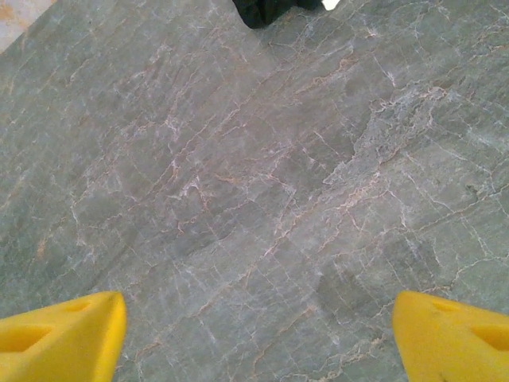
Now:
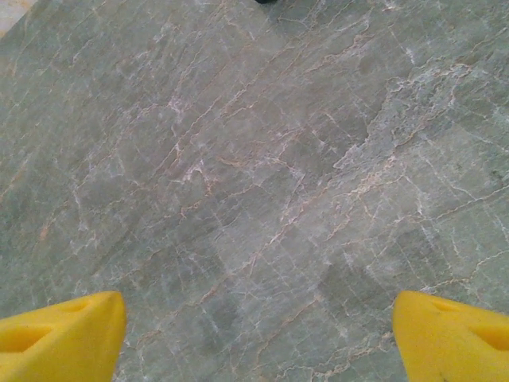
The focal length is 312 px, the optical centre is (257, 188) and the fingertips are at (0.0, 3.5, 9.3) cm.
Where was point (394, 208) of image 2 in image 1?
[380, 220]
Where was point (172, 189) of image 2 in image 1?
[170, 204]
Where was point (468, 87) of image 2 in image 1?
[444, 109]
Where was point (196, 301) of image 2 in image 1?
[194, 313]
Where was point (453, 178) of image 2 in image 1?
[433, 193]
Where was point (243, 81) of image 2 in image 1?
[236, 101]
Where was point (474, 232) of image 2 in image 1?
[453, 243]
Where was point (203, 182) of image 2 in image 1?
[199, 198]
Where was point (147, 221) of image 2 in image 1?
[145, 236]
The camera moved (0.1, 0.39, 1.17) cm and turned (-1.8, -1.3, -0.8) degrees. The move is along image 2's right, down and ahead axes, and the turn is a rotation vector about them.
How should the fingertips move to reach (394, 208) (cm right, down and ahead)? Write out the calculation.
Same point in image 1: (380, 220)
Lens distortion: small
With the camera's turn undone = (380, 220) rotated by (1.8, 1.3, 0.8) degrees = (387, 212)
Disparity in x = 387 - 394 = -7 px, too small to triangulate
Depth by eye: about 18.6 cm
Right of the camera = (x - centre x) * depth / focal length = (394 - 257) * 18.6 / 312 = 8.2 cm
Down from the camera = (y - centre y) * depth / focal length = (208 - 188) * 18.6 / 312 = 1.2 cm
From the fingertips = (right, down, depth) - fingertips = (8.2, 1.2, 18.6) - (0.0, 3.5, 9.3) = (8.2, -2.3, 9.3) cm
Would the fingertips close on that exact spot? no
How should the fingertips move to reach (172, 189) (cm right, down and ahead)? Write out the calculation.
Same point in image 1: (170, 204)
Lens distortion: small
With the camera's turn undone = (170, 204) rotated by (1.8, 1.3, 0.8) degrees = (178, 193)
Disparity in x = 178 - 172 = 6 px, too small to triangulate
Depth by eye: about 26.4 cm
Right of the camera = (x - centre x) * depth / focal length = (172 - 257) * 26.4 / 312 = -7.2 cm
Down from the camera = (y - centre y) * depth / focal length = (189 - 188) * 26.4 / 312 = 0.1 cm
From the fingertips = (right, down, depth) - fingertips = (-7.2, 0.1, 26.4) - (0.0, 3.5, 9.3) = (-7.2, -3.4, 17.1) cm
Would the fingertips close on that exact spot? no
